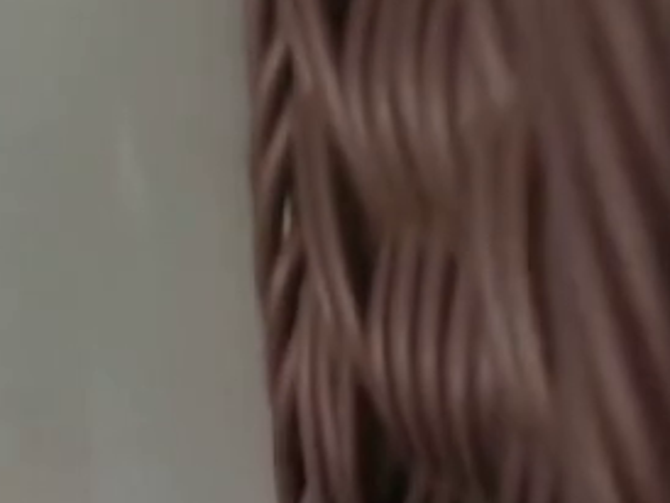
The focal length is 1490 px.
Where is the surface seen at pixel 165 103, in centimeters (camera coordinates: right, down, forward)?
(-1.8, -1.6, 15.8)

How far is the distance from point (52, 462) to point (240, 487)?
2.4 centimetres

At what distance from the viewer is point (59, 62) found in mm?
149

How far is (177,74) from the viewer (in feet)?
0.520

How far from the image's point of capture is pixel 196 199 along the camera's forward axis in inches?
6.32

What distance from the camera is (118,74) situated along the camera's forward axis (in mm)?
154

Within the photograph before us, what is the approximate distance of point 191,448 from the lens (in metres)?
0.161

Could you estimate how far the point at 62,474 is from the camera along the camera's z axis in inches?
5.92

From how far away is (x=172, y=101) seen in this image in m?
0.158

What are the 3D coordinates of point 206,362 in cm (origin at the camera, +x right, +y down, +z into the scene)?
(-1.4, 1.2, 16.2)

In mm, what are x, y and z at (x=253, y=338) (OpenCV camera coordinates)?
(-9, 10, 166)

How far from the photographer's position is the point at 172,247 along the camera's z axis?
159 millimetres

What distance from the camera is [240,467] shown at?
0.165 m
